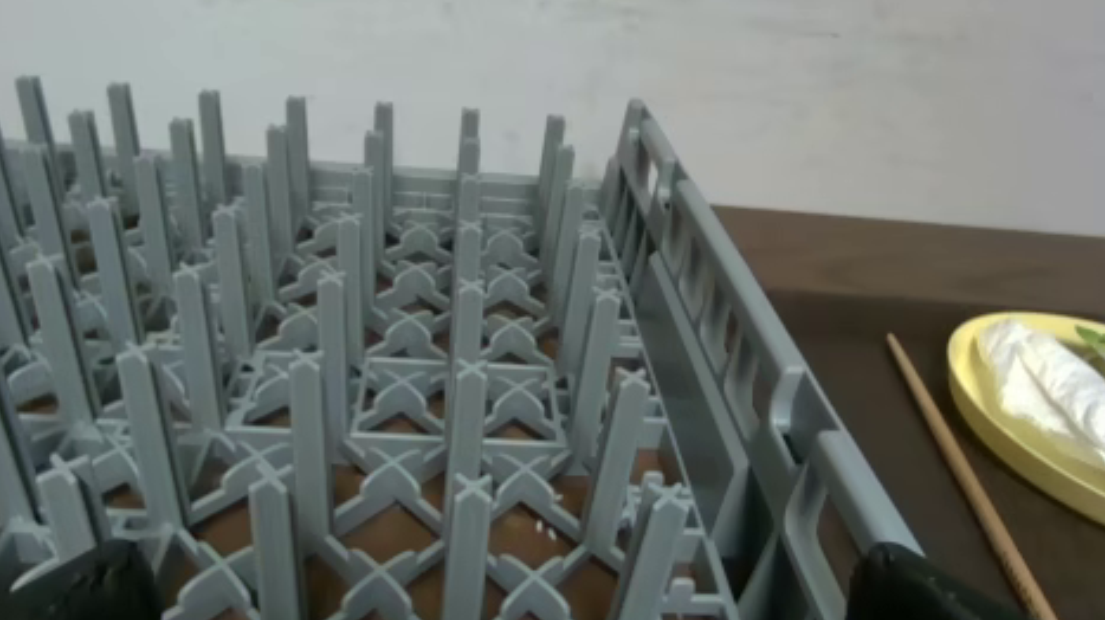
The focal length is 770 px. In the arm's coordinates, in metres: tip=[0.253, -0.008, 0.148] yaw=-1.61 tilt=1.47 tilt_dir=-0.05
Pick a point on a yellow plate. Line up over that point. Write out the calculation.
Yellow plate: pixel (1051, 467)
Spot straight below the gripper: below the picture
Offset right in the picture ≈ 0.268 m
Offset up in the picture ≈ 0.196 m
Picture right, in the arm's axes = (cos(yaw), sin(yaw)) = (cos(-1.61), sin(-1.61)) = (-0.039, -0.999)
Picture up, in the arm's axes = (-sin(yaw), cos(yaw)) = (0.999, -0.039)
Move = offset right * picture right + offset up * picture up = 0.268 * (-0.039, -0.999) + 0.196 * (0.999, -0.039) = (0.185, -0.275) m
Goal = tip + move = (0.253, -0.008) + (0.185, -0.275) = (0.438, -0.283) m
Length of the move = sqrt(0.185^2 + (-0.275)^2) = 0.331 m
Lined up already (within 0.02 m)? 0.331 >= 0.02, so no
